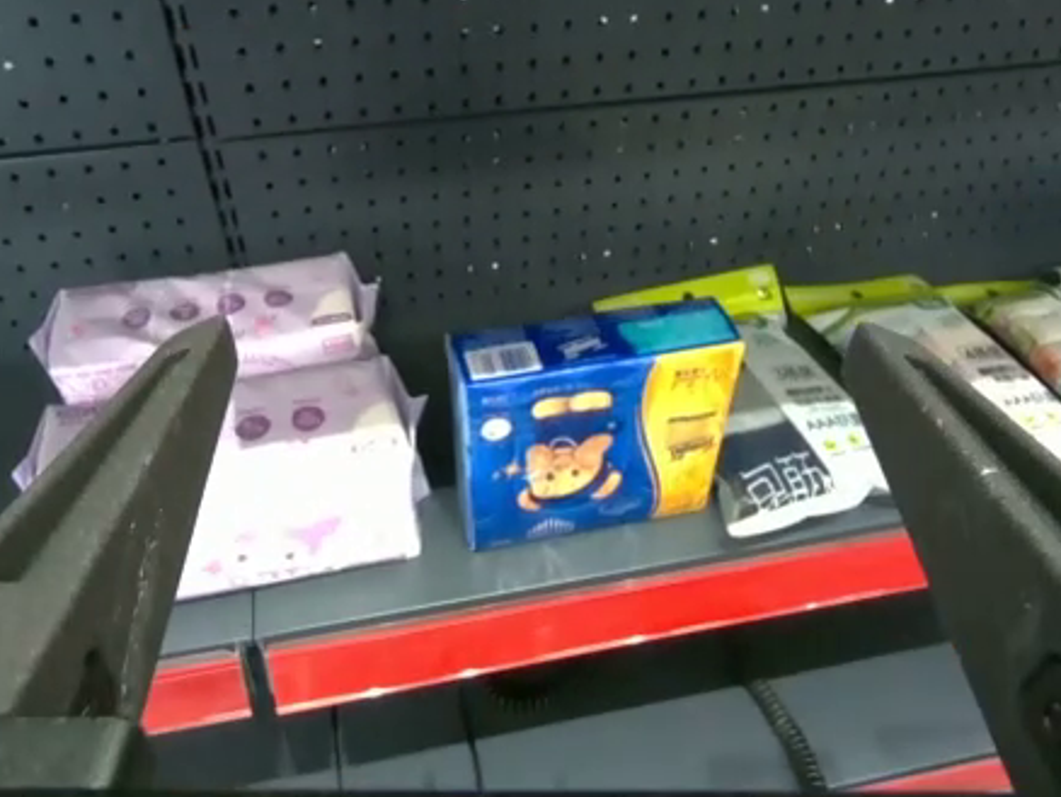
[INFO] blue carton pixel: [597, 427]
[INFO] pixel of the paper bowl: Not visible.
